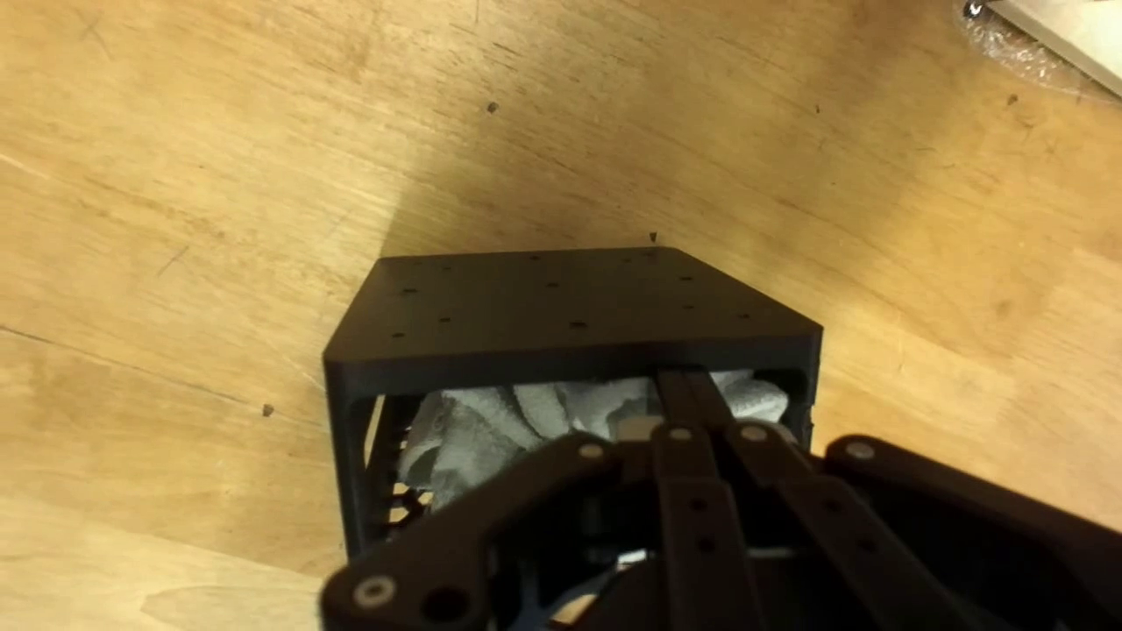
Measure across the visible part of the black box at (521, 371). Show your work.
True size ≈ 13.3 cm
Edges: (330, 416), (790, 308)
Size in the image = √((790 − 330)² + (416 − 308)²) = 473 px
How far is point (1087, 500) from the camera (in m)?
0.39
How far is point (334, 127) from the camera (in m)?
0.27
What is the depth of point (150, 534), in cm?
30.2
